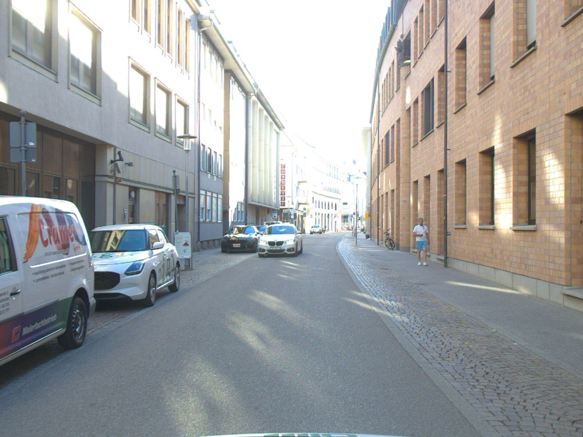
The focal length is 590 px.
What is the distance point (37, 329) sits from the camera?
6112 mm

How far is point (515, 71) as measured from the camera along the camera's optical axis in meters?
14.4

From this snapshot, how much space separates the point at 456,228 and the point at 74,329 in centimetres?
1591

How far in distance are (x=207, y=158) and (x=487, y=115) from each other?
19.9 metres

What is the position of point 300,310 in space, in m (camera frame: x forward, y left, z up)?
(9.92, -0.15, -1.48)

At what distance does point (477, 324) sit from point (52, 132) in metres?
12.3

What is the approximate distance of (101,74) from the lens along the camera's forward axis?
1797cm

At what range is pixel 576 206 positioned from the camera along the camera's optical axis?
11.4 m

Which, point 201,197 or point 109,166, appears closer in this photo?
point 109,166

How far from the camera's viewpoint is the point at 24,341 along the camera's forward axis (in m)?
5.81

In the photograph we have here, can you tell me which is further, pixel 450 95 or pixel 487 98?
pixel 450 95

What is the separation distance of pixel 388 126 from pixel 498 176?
2269 cm

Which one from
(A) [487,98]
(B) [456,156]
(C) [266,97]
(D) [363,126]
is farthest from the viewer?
(D) [363,126]

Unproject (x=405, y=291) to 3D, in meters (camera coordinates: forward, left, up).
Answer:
(13.37, -2.57, -1.58)

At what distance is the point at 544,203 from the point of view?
1253 centimetres

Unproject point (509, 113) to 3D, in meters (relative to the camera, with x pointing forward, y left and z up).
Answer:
(14.80, -5.44, 2.51)

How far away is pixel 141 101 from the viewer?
2295cm

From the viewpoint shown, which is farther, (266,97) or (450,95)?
(266,97)

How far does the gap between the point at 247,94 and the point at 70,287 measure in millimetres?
42063

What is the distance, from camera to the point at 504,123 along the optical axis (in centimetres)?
1520

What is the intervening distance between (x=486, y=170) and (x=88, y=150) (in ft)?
39.9

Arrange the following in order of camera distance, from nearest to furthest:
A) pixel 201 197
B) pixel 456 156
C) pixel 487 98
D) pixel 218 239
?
pixel 487 98
pixel 456 156
pixel 201 197
pixel 218 239

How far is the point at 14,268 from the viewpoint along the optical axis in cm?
570
